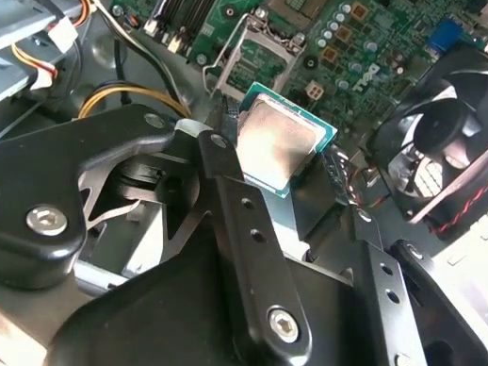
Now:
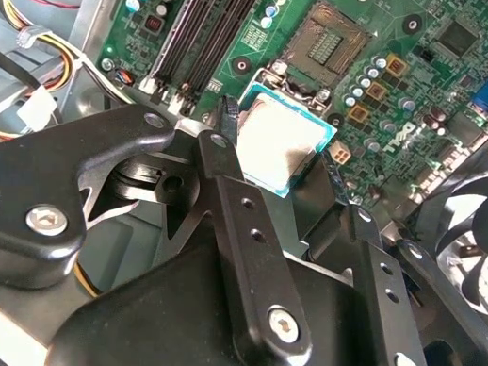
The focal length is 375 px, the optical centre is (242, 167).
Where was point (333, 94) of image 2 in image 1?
[308, 38]
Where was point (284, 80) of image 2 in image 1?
[265, 24]
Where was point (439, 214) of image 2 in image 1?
[393, 134]
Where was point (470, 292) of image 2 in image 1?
[409, 186]
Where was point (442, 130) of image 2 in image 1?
[401, 69]
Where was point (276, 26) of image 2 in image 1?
out of view
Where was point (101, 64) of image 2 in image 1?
[112, 10]
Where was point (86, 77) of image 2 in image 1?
[100, 22]
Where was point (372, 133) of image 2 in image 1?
[343, 73]
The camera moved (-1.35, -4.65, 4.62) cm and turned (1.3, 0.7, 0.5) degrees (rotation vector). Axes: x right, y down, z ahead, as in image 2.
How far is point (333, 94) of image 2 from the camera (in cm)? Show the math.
In image 1: (308, 38)
Lens distortion: small
With the camera's turn undone = (308, 38) rotated by (-1.3, -0.7, -0.5) degrees = (302, 47)
Shift in y = 47 − 94 = -47 px
Pixels from centre = 47 − 167 = -120 px
Depth = (focal length × move down − pixels from centre × move ahead) ÷ shift = (375 × (-4.65) − (-120) × 4.62) ÷ (-47) = (-1743.75 − (-554.4)) ÷ (-47) = -1189.35 ÷ (-47) = 25.3 cm
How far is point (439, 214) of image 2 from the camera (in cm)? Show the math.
In image 1: (393, 134)
Lens distortion: small
With the camera's turn undone = (393, 134) rotated by (-1.3, -0.7, -0.5) degrees = (387, 141)
Shift in y = 141 − 214 = -73 px
Pixels from centre = 141 − 167 = -26 px
Depth = (focal length × move down − pixels from centre × move ahead) ÷ shift = (375 × (-4.65) − (-26) × 4.62) ÷ (-73) = (-1743.75 − (-120.12)) ÷ (-73) = -1623.63 ÷ (-73) = 22.2 cm
